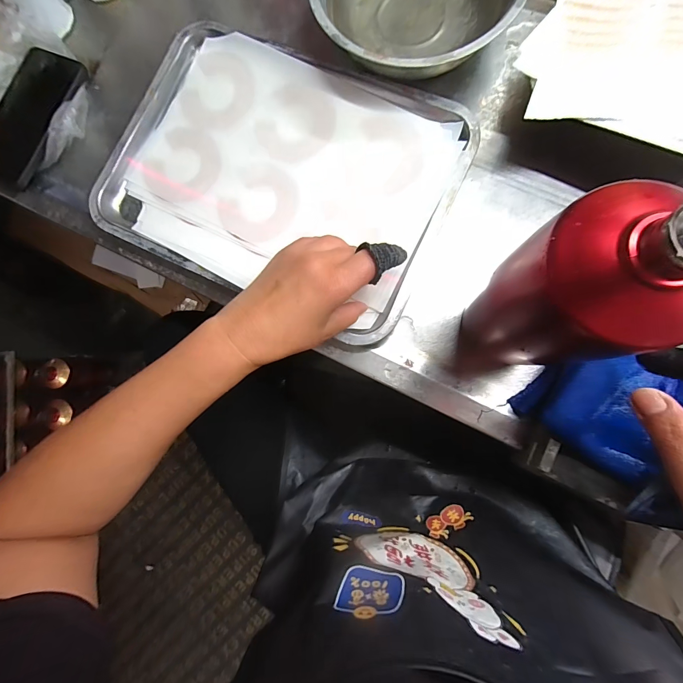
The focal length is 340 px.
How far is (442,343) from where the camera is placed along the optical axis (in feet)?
1.044

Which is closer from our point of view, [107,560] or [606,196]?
[606,196]

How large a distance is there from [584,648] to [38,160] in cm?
64.1

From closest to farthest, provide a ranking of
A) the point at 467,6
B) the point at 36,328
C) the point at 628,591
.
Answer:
the point at 467,6 → the point at 628,591 → the point at 36,328

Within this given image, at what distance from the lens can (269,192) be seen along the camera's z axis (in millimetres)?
349

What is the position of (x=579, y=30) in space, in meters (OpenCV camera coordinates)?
(0.202, -0.265, 0.285)

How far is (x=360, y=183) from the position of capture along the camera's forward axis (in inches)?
13.34

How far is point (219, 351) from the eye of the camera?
0.777 ft

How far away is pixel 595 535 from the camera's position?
1.285 ft

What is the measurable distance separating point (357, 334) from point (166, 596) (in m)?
1.076

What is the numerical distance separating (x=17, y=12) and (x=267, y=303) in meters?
0.477

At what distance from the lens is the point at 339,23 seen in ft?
1.133

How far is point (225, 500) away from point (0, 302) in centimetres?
103.5

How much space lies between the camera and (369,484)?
34.3 cm

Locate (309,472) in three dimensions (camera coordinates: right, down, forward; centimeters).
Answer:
(-4.1, 16.7, 42.7)

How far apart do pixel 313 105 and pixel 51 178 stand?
307 mm

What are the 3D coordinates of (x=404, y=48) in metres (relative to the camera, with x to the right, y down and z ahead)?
(0.066, -0.304, 0.347)

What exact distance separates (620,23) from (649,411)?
331mm

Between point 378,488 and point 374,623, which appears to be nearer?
point 374,623

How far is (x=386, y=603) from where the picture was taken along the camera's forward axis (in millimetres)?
184

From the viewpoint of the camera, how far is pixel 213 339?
23.9cm

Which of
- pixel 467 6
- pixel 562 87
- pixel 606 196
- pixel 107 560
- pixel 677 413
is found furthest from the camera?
pixel 107 560

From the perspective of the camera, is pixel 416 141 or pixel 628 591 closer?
pixel 416 141
